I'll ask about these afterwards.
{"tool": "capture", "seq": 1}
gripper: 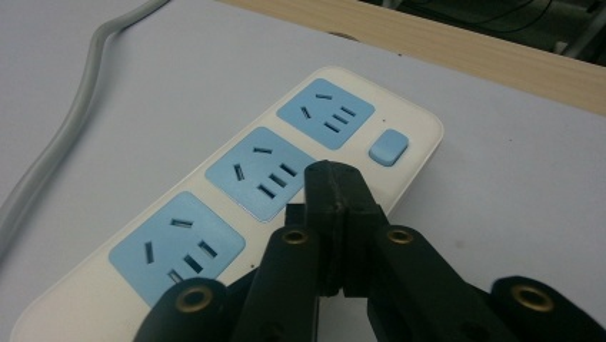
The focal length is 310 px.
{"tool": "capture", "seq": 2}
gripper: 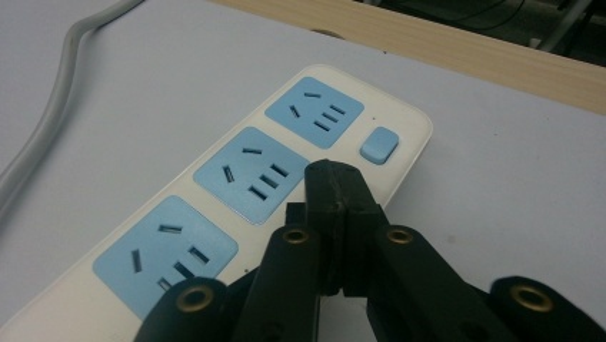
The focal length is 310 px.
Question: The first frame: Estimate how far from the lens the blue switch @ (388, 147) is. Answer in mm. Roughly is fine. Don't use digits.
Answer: one hundred twenty-nine millimetres

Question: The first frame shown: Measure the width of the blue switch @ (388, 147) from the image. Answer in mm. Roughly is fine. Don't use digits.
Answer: twelve millimetres

